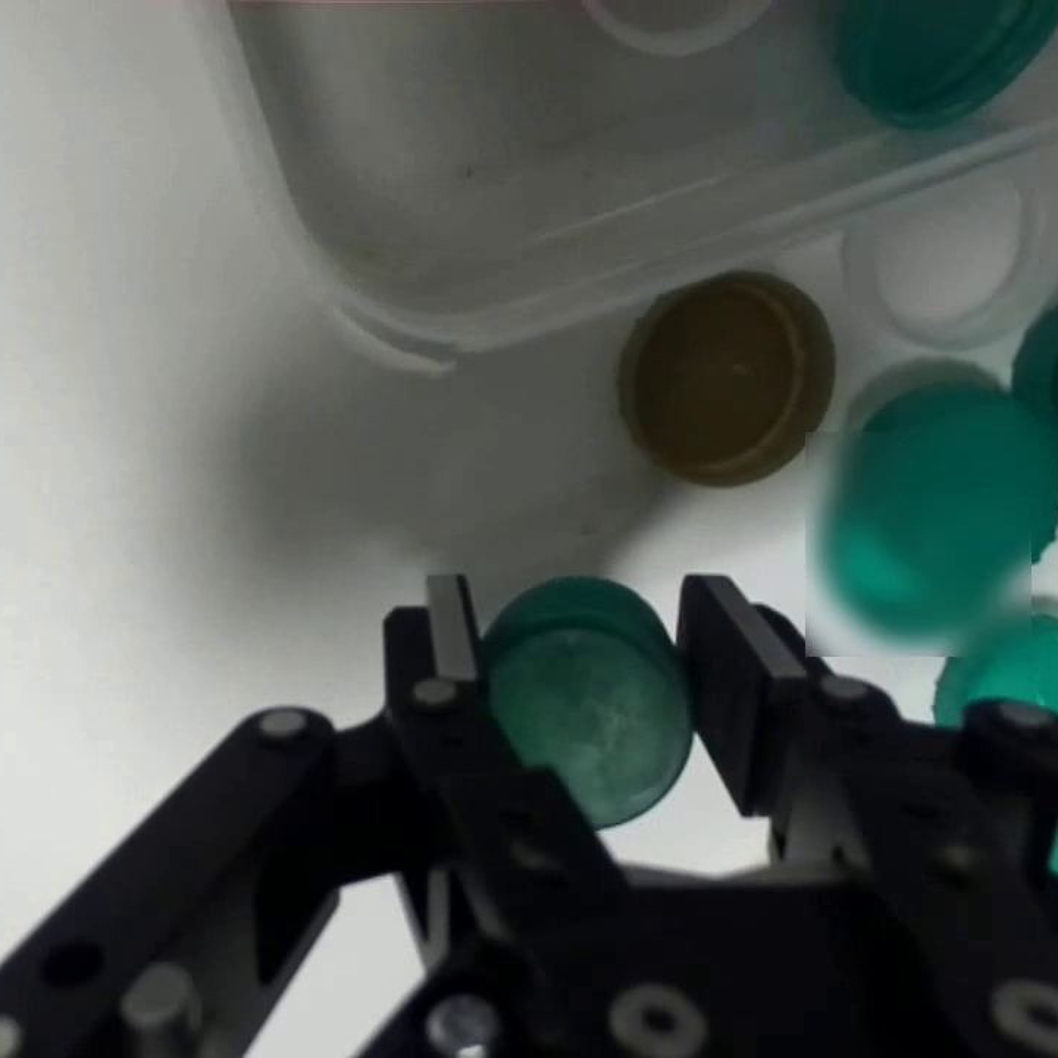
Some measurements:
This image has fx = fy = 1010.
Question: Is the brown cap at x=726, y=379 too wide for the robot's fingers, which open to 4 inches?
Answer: nope

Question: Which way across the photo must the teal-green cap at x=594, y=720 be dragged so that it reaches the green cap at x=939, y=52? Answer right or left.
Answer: right

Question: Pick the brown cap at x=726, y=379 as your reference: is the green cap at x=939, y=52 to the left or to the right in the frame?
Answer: right

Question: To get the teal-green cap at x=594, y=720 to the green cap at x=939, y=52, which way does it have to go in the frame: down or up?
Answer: up

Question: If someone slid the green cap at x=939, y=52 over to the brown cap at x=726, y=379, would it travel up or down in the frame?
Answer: down

